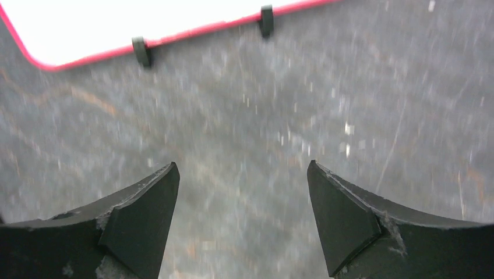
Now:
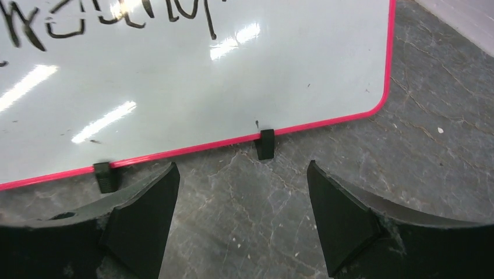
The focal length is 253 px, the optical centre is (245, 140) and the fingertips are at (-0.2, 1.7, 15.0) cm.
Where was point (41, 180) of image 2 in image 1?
[93, 60]
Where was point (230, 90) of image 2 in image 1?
out of view
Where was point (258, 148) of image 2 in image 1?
[260, 26]
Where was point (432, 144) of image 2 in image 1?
[422, 15]
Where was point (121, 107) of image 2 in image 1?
out of view
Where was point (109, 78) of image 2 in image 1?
out of view
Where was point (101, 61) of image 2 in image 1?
out of view
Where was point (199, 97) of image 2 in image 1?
out of view
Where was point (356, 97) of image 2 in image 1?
out of view
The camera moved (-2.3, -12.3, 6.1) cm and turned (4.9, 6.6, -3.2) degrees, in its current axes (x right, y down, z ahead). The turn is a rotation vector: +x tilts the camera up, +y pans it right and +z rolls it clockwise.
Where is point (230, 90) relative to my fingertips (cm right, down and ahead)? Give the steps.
In image 1: out of view, so can't triangulate
Estimated depth ≈ 22.9 cm
Right of the camera = (x - centre x) × depth / focal length = (230 - 245) × 22.9 / 253 = -1.4 cm
Down from the camera = (y - centre y) × depth / focal length = (90 - 140) × 22.9 / 253 = -4.5 cm
Offset = (right, down, depth) - fingertips = (-1.4, -4.5, 22.9) - (-0.2, 1.7, 15.0) = (-1.2, -6.2, 7.9) cm
Is that point where the fingertips would close? no
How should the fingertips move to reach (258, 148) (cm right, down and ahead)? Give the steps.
In image 1: (260, 26)
Lens distortion: small
Corrected for the turn = (260, 26) rotated by (-4.9, -6.6, 3.2) degrees = (236, 51)
Disparity in y = 51 - 148 = -97 px
Pixels from centre = 51 - 140 = -89 px
Depth = (focal length × move down - pixels from centre × move ahead) / disparity = (253 × (-12.3) - (-89) × 6.1) / (-97) = (-3111.9 - (-542.9)) / (-97) = -2569 / (-97) = 26.5 cm
Right of the camera = (x - centre x) × depth / focal length = (258 - 245) × 26.5 / 253 = 1.4 cm
Down from the camera = (y - centre y) × depth / focal length = (148 - 140) × 26.5 / 253 = 0.8 cm
Offset = (right, down, depth) - fingertips = (1.4, 0.8, 26.5) - (-0.2, 1.7, 15.0) = (1.6, -0.9, 11.5) cm
Is that point where the fingertips would close? no
